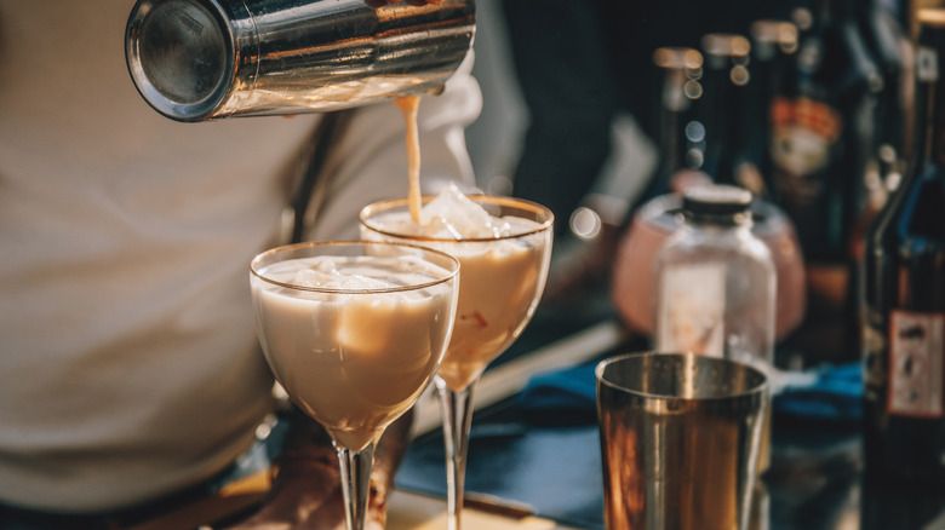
the depth at the ice cube located at (458, 217)? (in centimetres)
Answer:
Depth: 80.0 cm.
From where the camera stands, is the liquor bottle located at (765, 90) or the glass rim located at (354, 243) closer?
Answer:
The glass rim is closer.
What distance separates point (422, 19) from the camera? (in centimetres)
Answer:
It's 74.0 cm away.
Please compare the bottle neck located at (673, 122) and point (878, 268) and say which is nearer to the camera.
Answer:
Point (878, 268).
Between the bottle label located at (802, 145) and point (49, 328), which is at greater depth?
Answer:
That would be the bottle label located at (802, 145).
